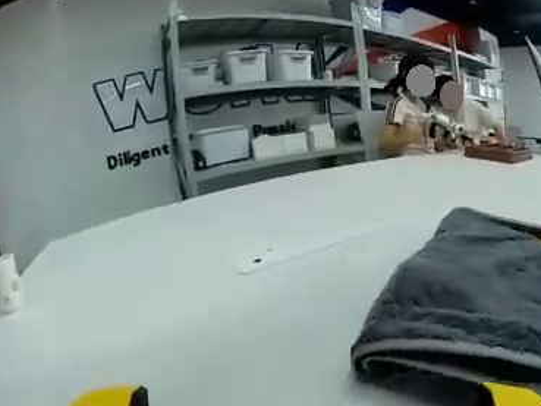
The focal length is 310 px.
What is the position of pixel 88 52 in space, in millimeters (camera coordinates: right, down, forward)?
(-1527, -1309, 2040)

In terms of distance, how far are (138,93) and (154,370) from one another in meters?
2.556

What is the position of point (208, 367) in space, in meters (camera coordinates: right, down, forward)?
(-0.054, 0.131, 0.224)

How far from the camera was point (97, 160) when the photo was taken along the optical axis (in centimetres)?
225.6

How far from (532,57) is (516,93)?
440.4 centimetres

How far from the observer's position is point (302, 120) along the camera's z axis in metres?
2.841

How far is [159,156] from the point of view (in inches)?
97.33

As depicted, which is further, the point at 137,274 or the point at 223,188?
the point at 223,188

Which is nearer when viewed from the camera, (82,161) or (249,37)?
(82,161)

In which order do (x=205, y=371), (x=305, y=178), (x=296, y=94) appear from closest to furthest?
1. (x=205, y=371)
2. (x=305, y=178)
3. (x=296, y=94)

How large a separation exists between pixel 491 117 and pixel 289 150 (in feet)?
5.422

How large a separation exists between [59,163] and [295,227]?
2386 millimetres

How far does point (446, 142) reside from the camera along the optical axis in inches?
56.50

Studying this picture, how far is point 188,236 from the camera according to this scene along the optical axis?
1.904ft

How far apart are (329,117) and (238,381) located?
9.219 ft

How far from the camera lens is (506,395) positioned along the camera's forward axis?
0.064 metres

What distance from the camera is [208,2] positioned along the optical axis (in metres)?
2.406

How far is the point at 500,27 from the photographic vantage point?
12.130 feet

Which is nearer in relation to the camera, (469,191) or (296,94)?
(469,191)

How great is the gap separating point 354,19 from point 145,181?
2212mm

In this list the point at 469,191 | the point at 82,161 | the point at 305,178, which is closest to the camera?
the point at 469,191

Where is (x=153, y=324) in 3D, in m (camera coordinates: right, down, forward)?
(-0.129, 0.124, 0.296)

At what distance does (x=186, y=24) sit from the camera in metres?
1.888
